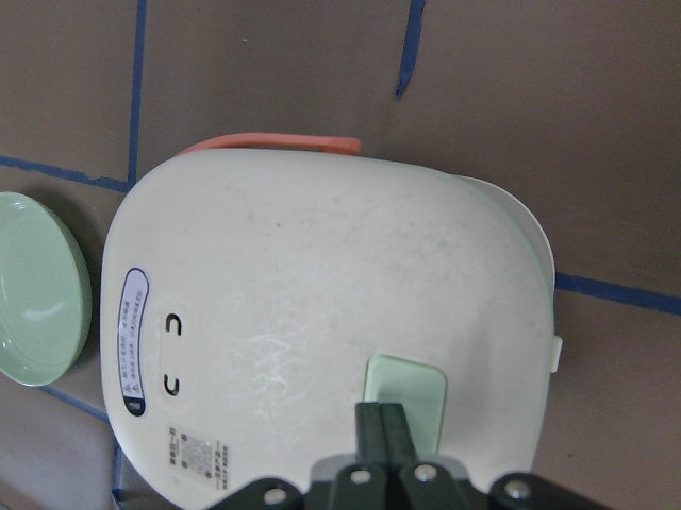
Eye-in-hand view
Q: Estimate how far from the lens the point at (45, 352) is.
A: 20.6 in
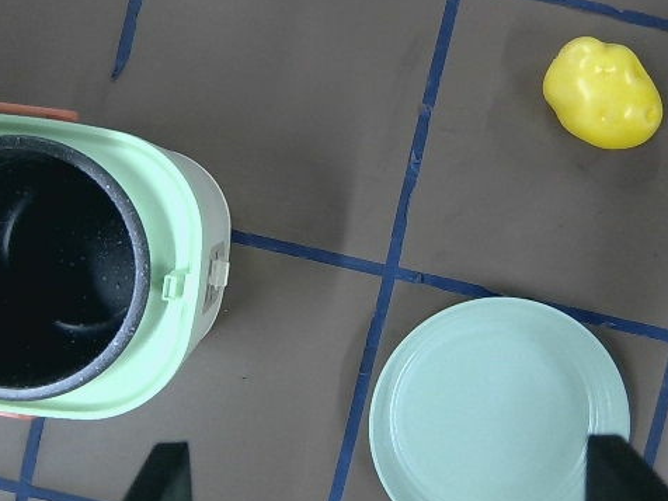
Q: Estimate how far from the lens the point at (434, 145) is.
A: 20.2 in
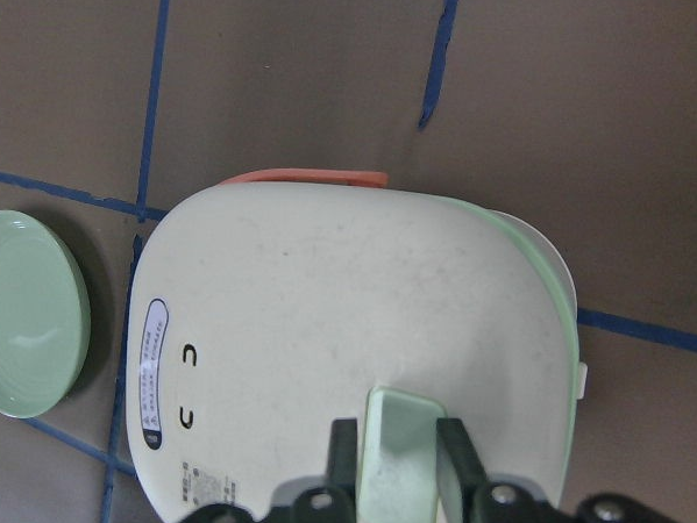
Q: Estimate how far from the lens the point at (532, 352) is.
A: 6.8 in
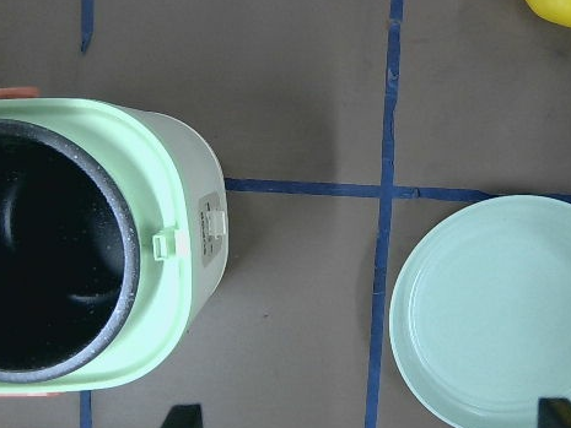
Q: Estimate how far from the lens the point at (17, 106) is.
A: 12.1 in
